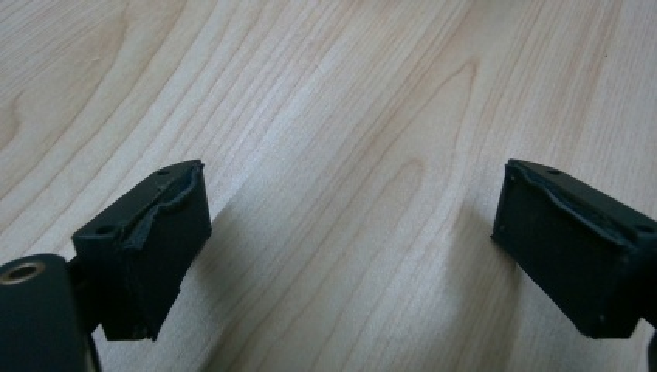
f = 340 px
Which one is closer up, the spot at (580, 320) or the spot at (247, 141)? Looks like the spot at (580, 320).
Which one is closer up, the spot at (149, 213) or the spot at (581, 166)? Looks like the spot at (149, 213).
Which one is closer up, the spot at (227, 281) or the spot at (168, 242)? Looks like the spot at (168, 242).
